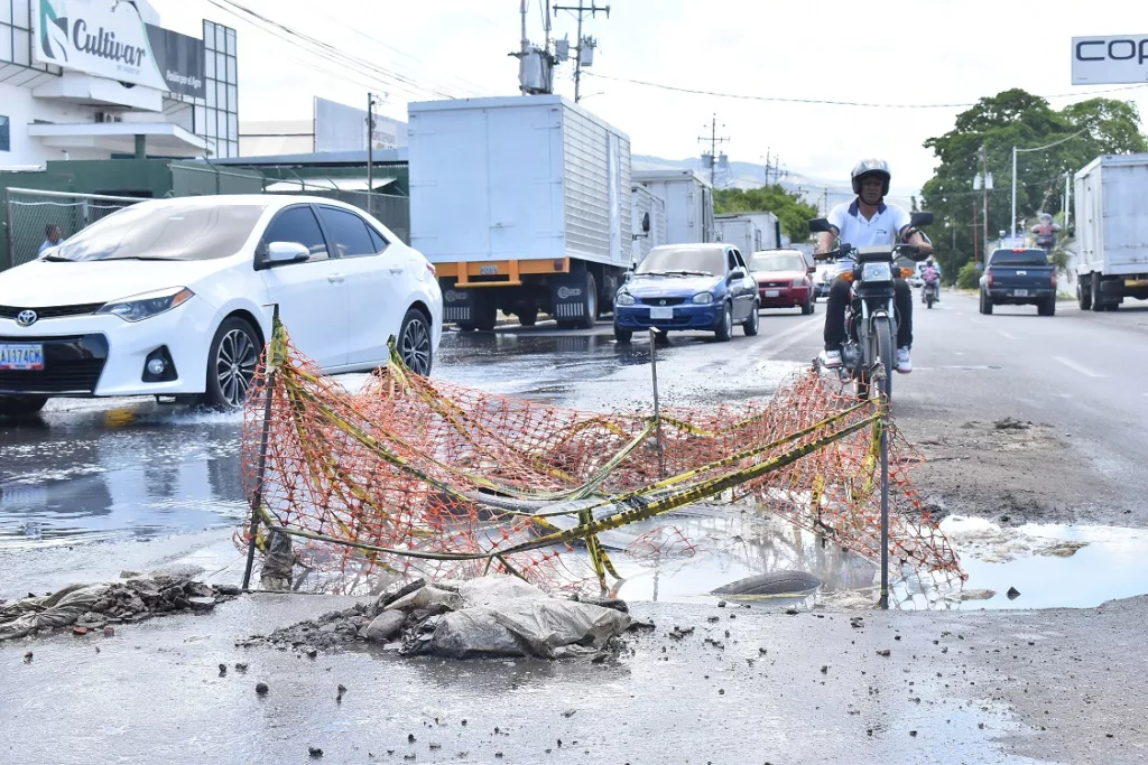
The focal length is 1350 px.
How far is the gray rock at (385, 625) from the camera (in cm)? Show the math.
Edge pixels: (365, 636), (405, 616)
Physical size: about 14.3 cm
Size in the image = sqrt((405 - 365)^2 + (636 - 616)^2) = 45 px
Depth = focal length * physical size / size in the image = 1350 * 14.3 / 45 = 429.0 cm
